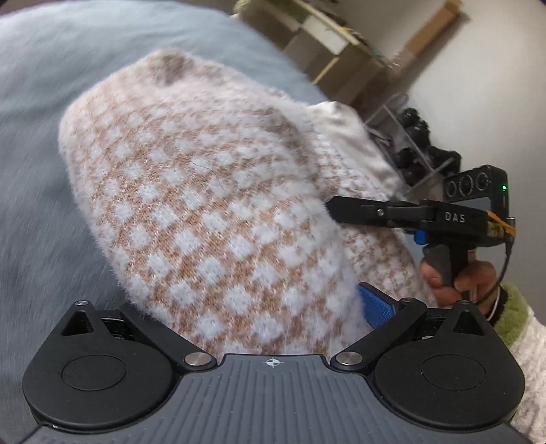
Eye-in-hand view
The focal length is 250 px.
Looking at this photo, what's the depth of the point at (349, 86)? Use a full sentence.
Answer: The picture puts the point at (349, 86) at a depth of 1296 mm.
What distance is there between the point at (270, 11) and the point at (202, 367)? Use a full sentence.
Answer: The real-world distance between the point at (270, 11) and the point at (202, 367) is approximately 1567 mm.
Range to the point at (368, 68)? Use a full sentence.
Answer: The point at (368, 68) is at a depth of 1194 mm.
Find the difference in distance from the camera, the point at (474, 109) versus the point at (184, 369). Use a full sentence.
Answer: The depth gap between the point at (184, 369) and the farther point at (474, 109) is 907 mm.
Which one is deeper in the image, the point at (270, 11) or the point at (202, 367)? Use a full sentence.
Answer: In terms of distance to the camera, between the point at (202, 367) and the point at (270, 11) the larger belongs to the point at (270, 11).
The point at (405, 82) — depth? Use a full sentence.
Answer: The z-distance from the camera to the point at (405, 82) is 1166 mm.
